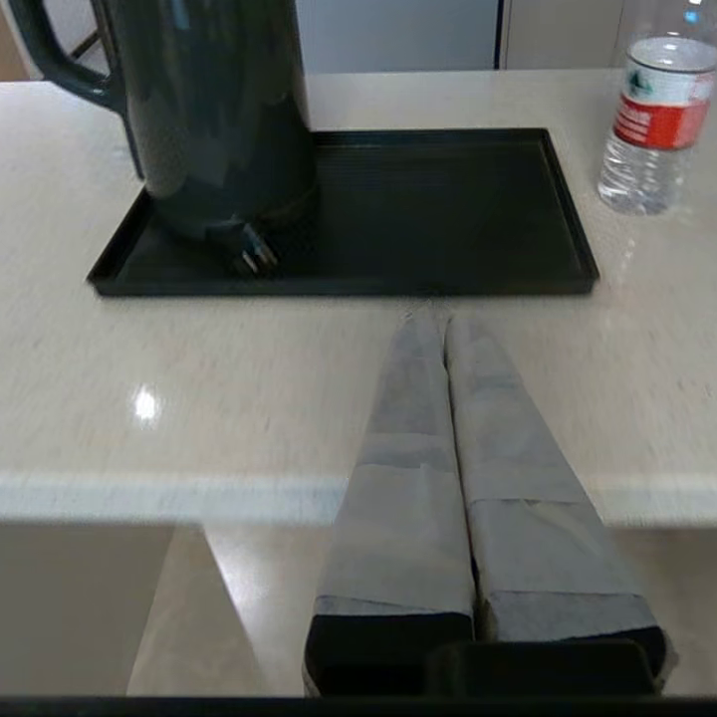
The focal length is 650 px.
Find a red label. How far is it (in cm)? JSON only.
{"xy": [652, 125], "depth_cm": 46.1}
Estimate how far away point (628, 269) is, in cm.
46.4
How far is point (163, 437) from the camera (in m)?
0.364
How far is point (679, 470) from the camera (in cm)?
33.4
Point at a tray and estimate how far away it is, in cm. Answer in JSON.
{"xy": [444, 217], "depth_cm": 51.6}
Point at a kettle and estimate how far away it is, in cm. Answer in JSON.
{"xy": [201, 88], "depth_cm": 42.7}
